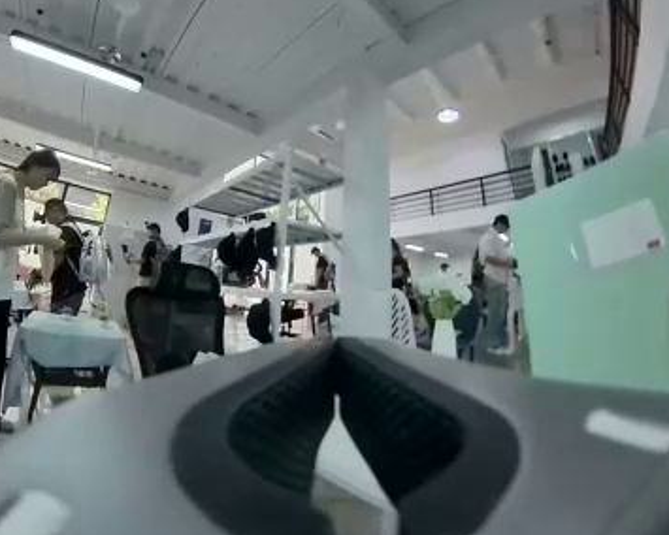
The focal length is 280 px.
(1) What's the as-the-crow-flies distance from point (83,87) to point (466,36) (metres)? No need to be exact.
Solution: Roughly 3.84 m.
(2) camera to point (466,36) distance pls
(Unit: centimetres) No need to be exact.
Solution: Roughly 137 cm from the viewpoint.
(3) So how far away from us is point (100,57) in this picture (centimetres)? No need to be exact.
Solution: That's 162 cm.
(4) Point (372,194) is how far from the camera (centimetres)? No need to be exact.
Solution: I'd estimate 173 cm.
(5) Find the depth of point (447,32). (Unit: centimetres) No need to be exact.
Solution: Maybe 137 cm.
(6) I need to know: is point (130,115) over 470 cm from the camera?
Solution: No.
